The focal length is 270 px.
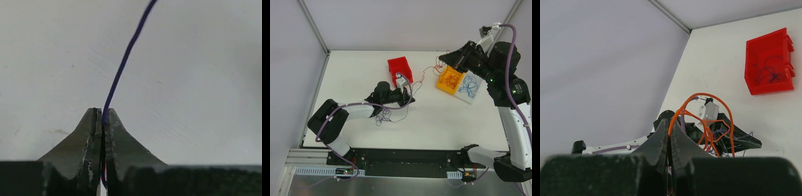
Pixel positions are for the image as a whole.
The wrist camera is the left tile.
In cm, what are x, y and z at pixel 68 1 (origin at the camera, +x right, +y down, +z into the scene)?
(-7.2, -11.2, 30.3)

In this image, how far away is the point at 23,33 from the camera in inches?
10.45

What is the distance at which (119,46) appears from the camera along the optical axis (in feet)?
1.026

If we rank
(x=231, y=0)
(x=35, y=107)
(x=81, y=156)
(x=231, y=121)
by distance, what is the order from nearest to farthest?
(x=81, y=156) → (x=35, y=107) → (x=231, y=121) → (x=231, y=0)

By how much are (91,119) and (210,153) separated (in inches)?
9.06

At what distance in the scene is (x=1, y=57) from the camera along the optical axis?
0.248 meters

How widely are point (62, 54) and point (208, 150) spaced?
193 mm

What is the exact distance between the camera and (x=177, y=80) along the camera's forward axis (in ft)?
1.095

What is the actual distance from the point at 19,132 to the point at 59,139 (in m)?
0.035

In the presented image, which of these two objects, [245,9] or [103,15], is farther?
[245,9]

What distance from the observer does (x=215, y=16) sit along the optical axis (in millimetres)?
407

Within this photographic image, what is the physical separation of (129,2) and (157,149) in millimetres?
184

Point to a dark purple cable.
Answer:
[129,48]

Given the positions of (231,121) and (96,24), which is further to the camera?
(231,121)

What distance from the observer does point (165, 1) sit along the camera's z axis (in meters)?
0.372

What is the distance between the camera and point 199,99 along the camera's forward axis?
0.339 metres

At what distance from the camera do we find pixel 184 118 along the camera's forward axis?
31.8 centimetres

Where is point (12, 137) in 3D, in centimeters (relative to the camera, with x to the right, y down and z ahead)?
(-10.3, 3.4, 23.1)
